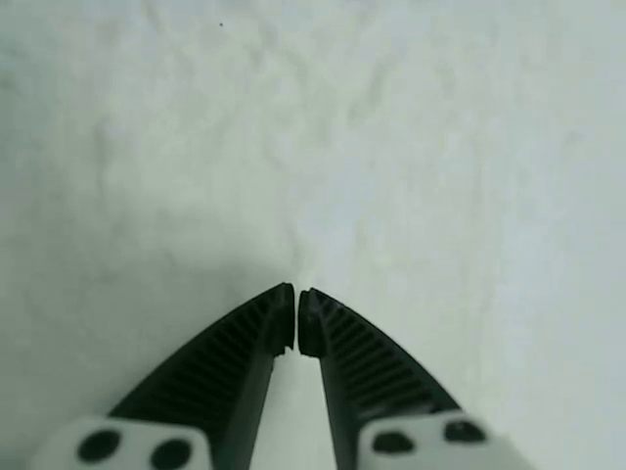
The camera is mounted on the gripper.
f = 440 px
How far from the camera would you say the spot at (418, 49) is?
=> About 153 mm
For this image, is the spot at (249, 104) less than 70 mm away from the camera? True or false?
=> False
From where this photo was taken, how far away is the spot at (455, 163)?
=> About 154 mm
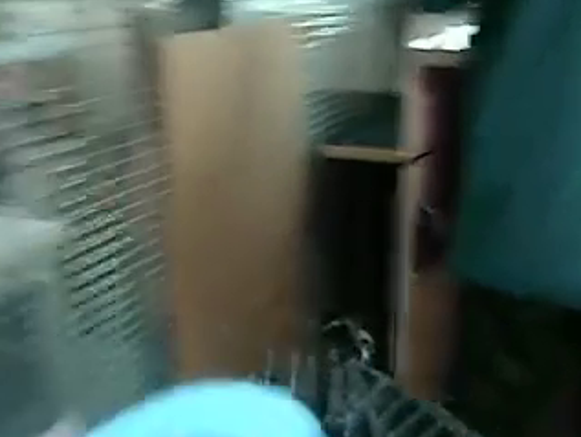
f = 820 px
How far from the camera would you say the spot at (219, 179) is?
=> About 1362 mm
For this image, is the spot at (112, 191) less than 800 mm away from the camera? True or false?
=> False
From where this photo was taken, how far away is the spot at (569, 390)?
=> About 1051 mm
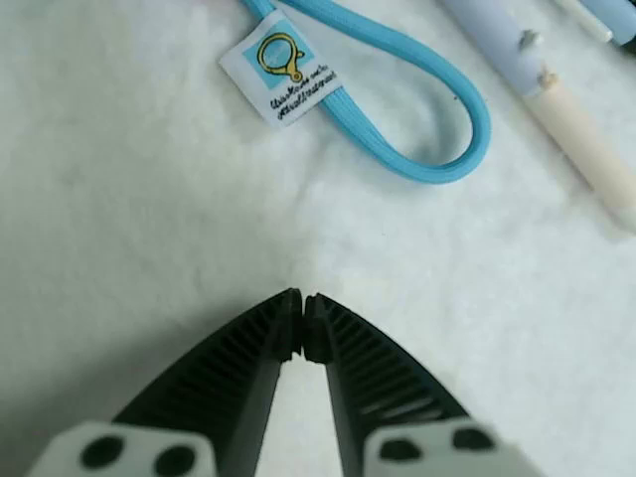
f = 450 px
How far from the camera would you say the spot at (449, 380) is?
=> About 147 mm
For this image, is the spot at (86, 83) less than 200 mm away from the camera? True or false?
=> True
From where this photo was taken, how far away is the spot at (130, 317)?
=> About 130 mm
